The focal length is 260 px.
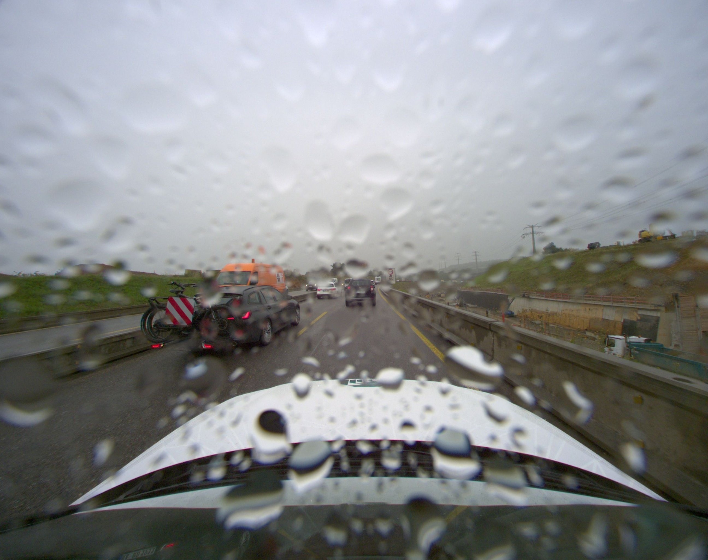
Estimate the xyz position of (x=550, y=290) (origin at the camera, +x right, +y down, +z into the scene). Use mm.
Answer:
(45199, 2845, 62463)

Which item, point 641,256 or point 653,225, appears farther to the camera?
point 653,225

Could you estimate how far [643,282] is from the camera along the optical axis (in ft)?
136

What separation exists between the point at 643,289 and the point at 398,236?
1543 inches

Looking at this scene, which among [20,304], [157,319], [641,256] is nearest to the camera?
[157,319]

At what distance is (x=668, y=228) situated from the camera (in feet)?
174

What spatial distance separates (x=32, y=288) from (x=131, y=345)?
21.4 meters

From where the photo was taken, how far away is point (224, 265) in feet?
16.3

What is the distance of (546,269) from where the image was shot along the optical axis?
77.5 m

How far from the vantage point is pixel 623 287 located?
1741 inches

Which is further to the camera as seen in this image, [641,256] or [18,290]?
[641,256]

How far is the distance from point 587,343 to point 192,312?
45.8 m

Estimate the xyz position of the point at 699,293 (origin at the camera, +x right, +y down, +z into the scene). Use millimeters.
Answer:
(44404, 1894, 34560)

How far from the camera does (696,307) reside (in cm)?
3283

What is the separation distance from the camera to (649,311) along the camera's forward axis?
3460 centimetres

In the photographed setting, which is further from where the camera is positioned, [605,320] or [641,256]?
[641,256]

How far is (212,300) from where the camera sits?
15.9 feet

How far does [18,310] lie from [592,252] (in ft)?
304

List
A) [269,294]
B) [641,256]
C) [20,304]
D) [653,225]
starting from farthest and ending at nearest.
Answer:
1. [653,225]
2. [641,256]
3. [20,304]
4. [269,294]

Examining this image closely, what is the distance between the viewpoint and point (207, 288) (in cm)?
482

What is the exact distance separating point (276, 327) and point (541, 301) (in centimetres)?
6875

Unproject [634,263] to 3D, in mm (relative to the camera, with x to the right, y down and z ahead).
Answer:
(50102, -2636, 48094)

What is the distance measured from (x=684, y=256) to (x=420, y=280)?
4323 centimetres
